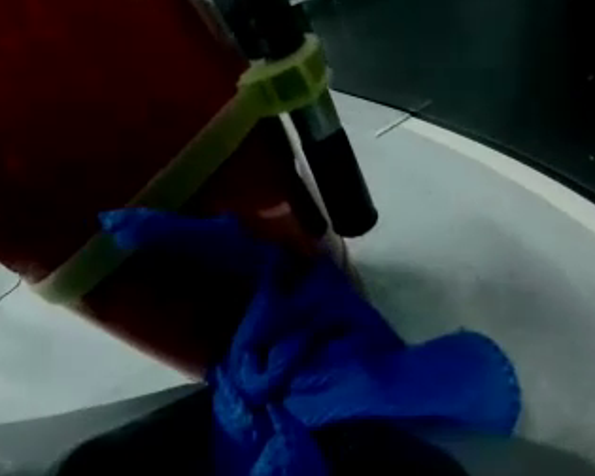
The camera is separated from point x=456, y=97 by 24 centimetres.
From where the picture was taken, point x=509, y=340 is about 14 centimetres away.
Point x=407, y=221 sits 23 centimetres from the camera.
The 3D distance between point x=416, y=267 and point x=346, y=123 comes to 26 centimetres.
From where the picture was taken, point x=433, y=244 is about 20 centimetres away.
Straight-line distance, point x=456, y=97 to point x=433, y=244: 15 centimetres.
